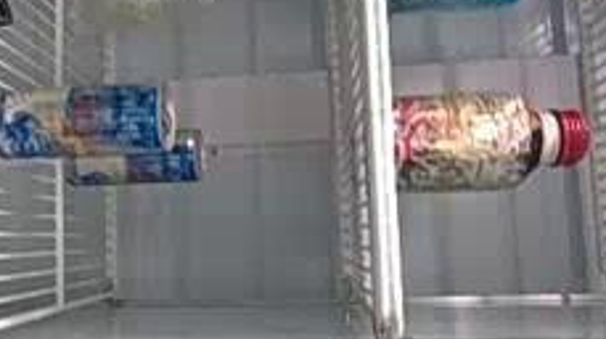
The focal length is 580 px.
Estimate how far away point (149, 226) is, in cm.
72.6
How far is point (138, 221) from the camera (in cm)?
72.8
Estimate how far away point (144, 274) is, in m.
0.722
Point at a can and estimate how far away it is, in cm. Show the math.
Position in the image: (162, 168)
Opposite edges: (71, 164), (206, 154)
Size in the image = sqrt((206 - 71)^2 + (164 - 154)^2) = 135 px
Actual size: about 13.0 cm
Depth = focal length * actual size / size in the image = 580 * 13.0 / 135 = 55.9 cm
